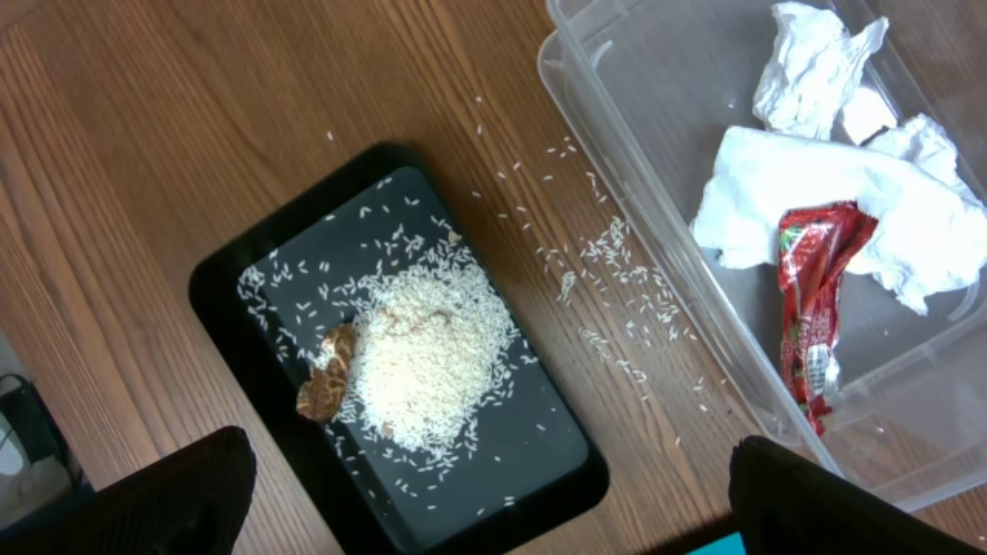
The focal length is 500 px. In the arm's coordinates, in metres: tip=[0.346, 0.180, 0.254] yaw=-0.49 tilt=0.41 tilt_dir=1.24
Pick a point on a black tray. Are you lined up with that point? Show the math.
Black tray: at (535, 463)
Spot straight below the gripper: (519, 307)
Offset right in the picture ~ 0.013 m
Offset up in the picture ~ -0.112 m
Picture right, in the arm's axes = (cos(yaw), sin(yaw)) = (cos(-0.49), sin(-0.49)) = (0.882, -0.471)
Picture up, in the arm's axes = (-sin(yaw), cos(yaw)) = (0.471, 0.882)
Move = offset right * picture right + offset up * picture up = 0.013 * (0.882, -0.471) + (-0.112) * (0.471, 0.882) = (-0.041, -0.105) m
Goal = tip + move = (0.346, 0.180) + (-0.041, -0.105) = (0.305, 0.075) m
Distance to move = sqrt((-0.041)**2 + (-0.105)**2) = 0.113 m
Lined up (within 0.02 m)? 0.113 >= 0.02, so no
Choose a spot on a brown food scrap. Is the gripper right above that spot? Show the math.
Brown food scrap: at (324, 390)
Spot straight below the gripper: (519, 307)
Offset right in the picture ~ -0.134 m
Offset up in the picture ~ -0.058 m
Picture right, in the arm's axes = (cos(yaw), sin(yaw)) = (cos(-0.49), sin(-0.49)) = (0.882, -0.471)
Picture up, in the arm's axes = (-sin(yaw), cos(yaw)) = (0.471, 0.882)
Move = offset right * picture right + offset up * picture up = -0.134 * (0.882, -0.471) + (-0.058) * (0.471, 0.882) = (-0.146, 0.012) m
Goal = tip + move = (0.346, 0.180) + (-0.146, 0.012) = (0.200, 0.192) m
Distance to move = sqrt((-0.146)**2 + 0.012**2) = 0.146 m
Lined up (within 0.02 m)? 0.146 >= 0.02, so no
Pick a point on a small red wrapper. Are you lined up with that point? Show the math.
Small red wrapper: at (824, 233)
Spot straight below the gripper: (519, 307)
Offset right in the picture ~ 0.182 m
Offset up in the picture ~ 0.053 m
Picture right, in the arm's axes = (cos(yaw), sin(yaw)) = (cos(-0.49), sin(-0.49)) = (0.882, -0.471)
Picture up, in the arm's axes = (-sin(yaw), cos(yaw)) = (0.471, 0.882)
Move = offset right * picture right + offset up * picture up = 0.182 * (0.882, -0.471) + 0.053 * (0.471, 0.882) = (0.185, -0.039) m
Goal = tip + move = (0.346, 0.180) + (0.185, -0.039) = (0.531, 0.141) m
Distance to move = sqrt(0.185**2 + (-0.039)**2) = 0.189 m
Lined up (within 0.02 m)? 0.189 >= 0.02, so no
